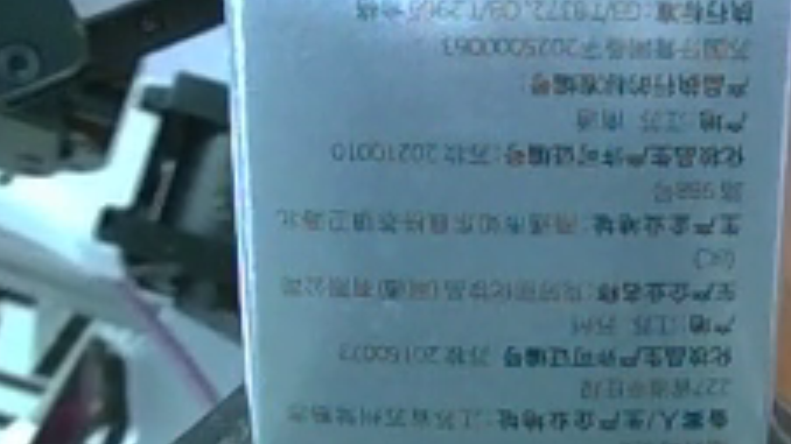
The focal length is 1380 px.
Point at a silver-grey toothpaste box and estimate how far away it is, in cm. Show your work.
Location: (516, 242)
Edge pixels: (250, 384), (771, 384)
Size in pixels = 771 - 250 = 521 px
Physical size ≈ 4.1 cm
Depth = focal length * physical size / size in pixels = 1380 * 4.1 / 521 = 10.9 cm
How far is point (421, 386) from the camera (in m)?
0.109
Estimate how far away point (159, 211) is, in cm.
46.3
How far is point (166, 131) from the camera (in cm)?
46.5
